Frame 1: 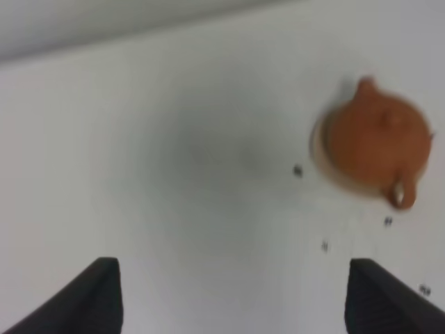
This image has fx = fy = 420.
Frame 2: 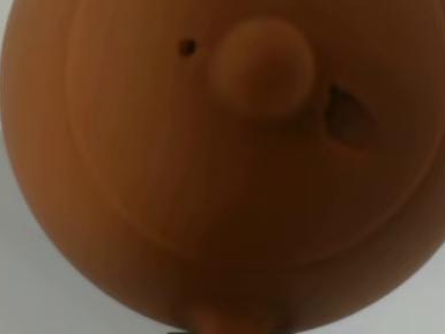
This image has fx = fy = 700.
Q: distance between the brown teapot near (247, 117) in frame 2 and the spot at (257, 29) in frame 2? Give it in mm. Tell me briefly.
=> It's about 11 millimeters.
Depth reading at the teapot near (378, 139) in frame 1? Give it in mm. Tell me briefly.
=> Maybe 356 millimeters.
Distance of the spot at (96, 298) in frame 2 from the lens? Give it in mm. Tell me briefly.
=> It's 373 millimeters away.
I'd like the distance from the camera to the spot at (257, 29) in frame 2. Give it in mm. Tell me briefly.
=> About 91 millimeters from the camera.
